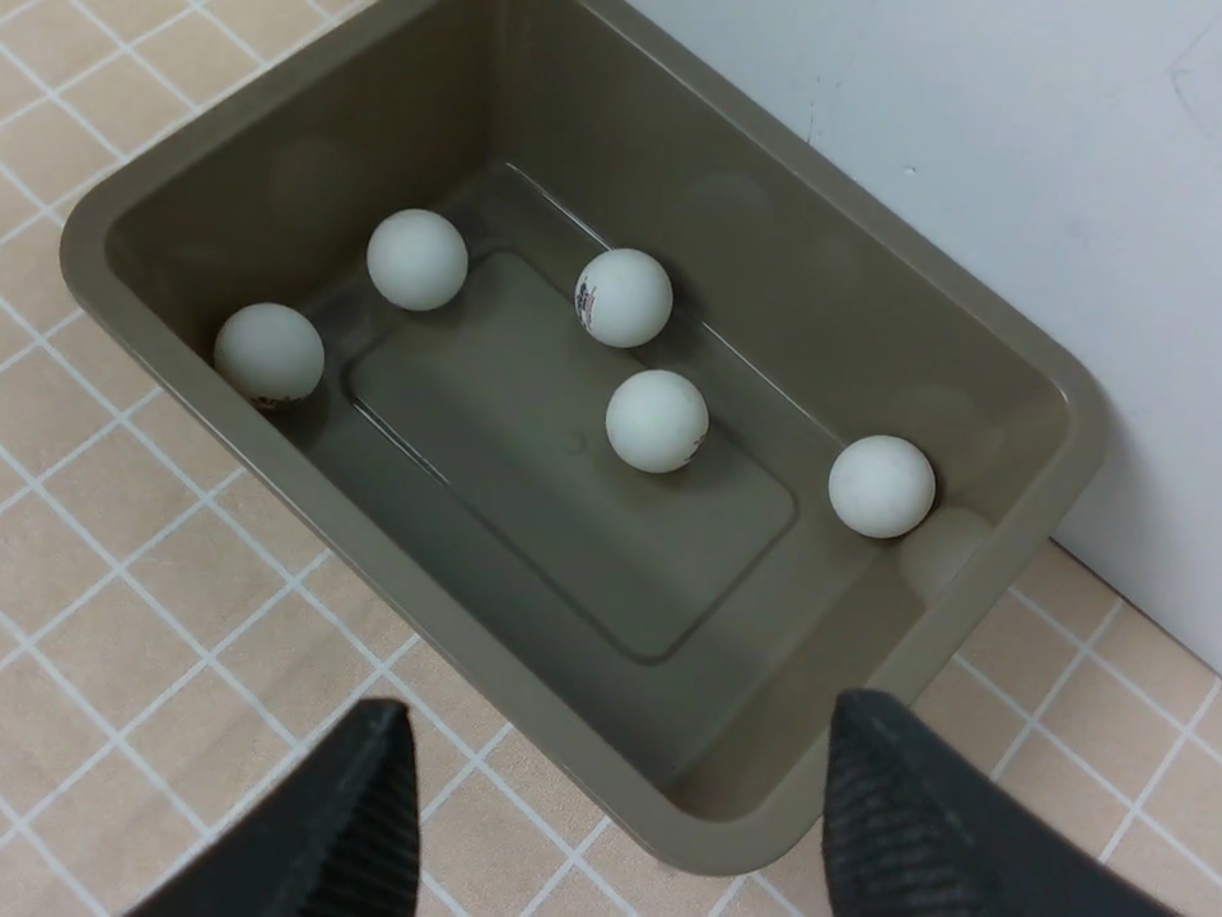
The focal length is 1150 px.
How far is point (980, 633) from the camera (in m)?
0.46
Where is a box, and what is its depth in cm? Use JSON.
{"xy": [169, 368], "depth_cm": 36.1}
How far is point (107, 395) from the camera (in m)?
0.45
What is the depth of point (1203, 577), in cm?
43.7
